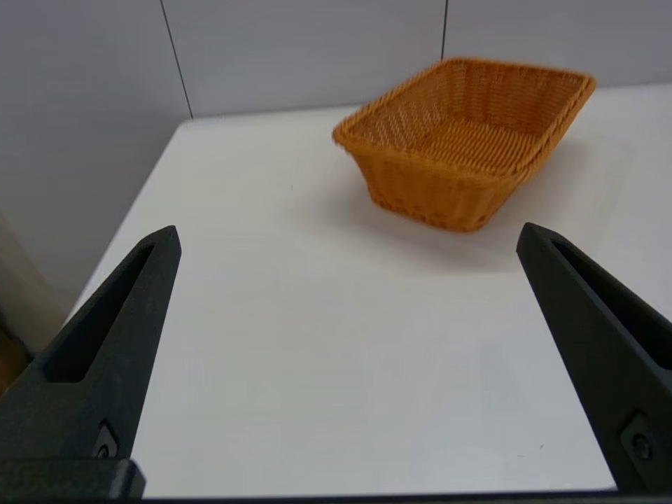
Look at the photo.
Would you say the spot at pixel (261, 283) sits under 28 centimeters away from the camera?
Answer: no
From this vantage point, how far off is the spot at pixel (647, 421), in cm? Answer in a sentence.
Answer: The camera is 7.6 centimeters from the spot at pixel (647, 421).
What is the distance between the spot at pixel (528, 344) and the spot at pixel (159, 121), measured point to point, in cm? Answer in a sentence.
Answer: I get 65.8 centimeters.
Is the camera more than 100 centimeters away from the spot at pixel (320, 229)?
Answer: no
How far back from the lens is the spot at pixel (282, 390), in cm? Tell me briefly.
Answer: 33.0 centimeters or so.
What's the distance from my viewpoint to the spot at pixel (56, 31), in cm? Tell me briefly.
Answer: Depth: 65.0 centimeters.
